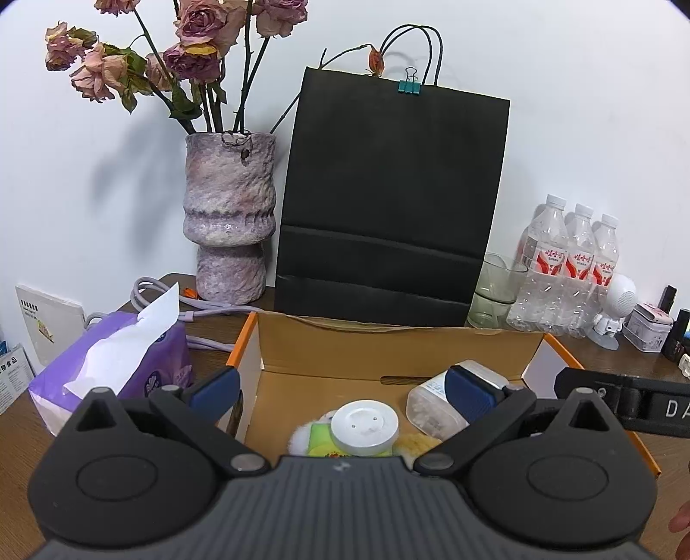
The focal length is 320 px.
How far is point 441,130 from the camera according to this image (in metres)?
0.328

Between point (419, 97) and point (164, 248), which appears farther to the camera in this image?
point (164, 248)

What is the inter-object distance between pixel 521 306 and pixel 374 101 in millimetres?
376

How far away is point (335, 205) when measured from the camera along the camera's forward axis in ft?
1.214

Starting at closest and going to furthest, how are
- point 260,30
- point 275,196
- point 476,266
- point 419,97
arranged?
point 260,30
point 419,97
point 476,266
point 275,196

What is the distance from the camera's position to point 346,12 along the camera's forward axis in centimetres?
35.1

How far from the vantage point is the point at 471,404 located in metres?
0.110

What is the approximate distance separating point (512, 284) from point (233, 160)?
1.416ft

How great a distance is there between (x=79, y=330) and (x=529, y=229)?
3.425 ft

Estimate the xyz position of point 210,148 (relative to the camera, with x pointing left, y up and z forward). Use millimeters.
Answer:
(160, 170, 338)

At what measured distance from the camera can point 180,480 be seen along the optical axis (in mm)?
48

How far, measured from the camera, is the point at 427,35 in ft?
1.147

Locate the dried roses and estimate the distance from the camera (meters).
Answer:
(190,56), 0.227 meters

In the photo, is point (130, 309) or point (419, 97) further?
point (130, 309)

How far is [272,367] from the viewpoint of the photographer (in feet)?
1.051

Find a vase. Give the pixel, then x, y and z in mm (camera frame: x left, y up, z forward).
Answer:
[229,216], at (141, 91, 375)

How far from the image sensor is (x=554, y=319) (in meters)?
0.472

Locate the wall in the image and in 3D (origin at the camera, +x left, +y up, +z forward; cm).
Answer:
(108, 108), at (46.3, 35.8, 43.3)

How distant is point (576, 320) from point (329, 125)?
1.701 ft

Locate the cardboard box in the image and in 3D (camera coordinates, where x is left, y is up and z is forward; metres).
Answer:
(388, 340), at (-0.044, -0.050, 0.312)

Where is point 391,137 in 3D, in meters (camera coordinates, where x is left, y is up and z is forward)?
(-0.055, 0.175, 0.340)

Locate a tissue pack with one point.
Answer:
(117, 362)
